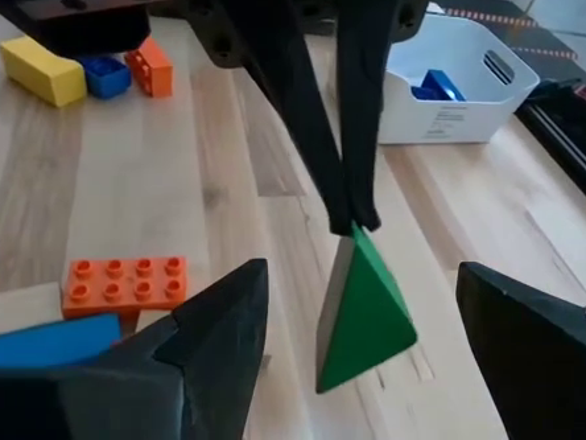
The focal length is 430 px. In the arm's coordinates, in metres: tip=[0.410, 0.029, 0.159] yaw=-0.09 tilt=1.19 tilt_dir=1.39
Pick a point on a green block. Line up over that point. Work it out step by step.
Green block: at (363, 311)
Where the gripper would land: (368, 278)
Offset right in the image ≈ -0.002 m
Offset up in the image ≈ -0.010 m
Image right, in the arm's axes = (cos(yaw), sin(yaw)) = (cos(-0.09), sin(-0.09)) = (0.996, -0.090)
Image up, in the arm's axes = (-sin(yaw), cos(yaw)) = (0.090, 0.996)
Move = offset right × image right + offset up × image up = -0.002 × (0.996, -0.090) + (-0.010) × (0.090, 0.996) = (-0.003, -0.010) m
Target = tip + move = (0.410, 0.029) + (-0.003, -0.010) = (0.407, 0.019) m
Length of the move = √((-0.003)² + (-0.010)²) = 0.010 m
Lined up to begin with (within 0.02 m)? 0.010 < 0.02, so yes
